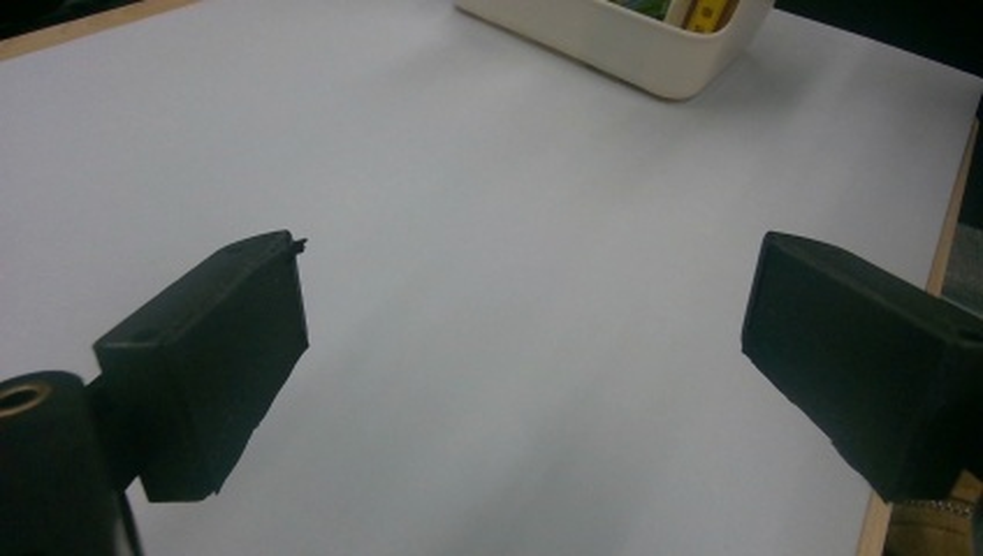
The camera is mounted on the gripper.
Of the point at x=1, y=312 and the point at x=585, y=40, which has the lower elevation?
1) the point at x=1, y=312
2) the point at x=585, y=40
1
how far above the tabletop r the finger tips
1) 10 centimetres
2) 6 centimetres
1
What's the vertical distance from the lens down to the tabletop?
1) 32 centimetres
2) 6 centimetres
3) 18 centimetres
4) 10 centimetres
3
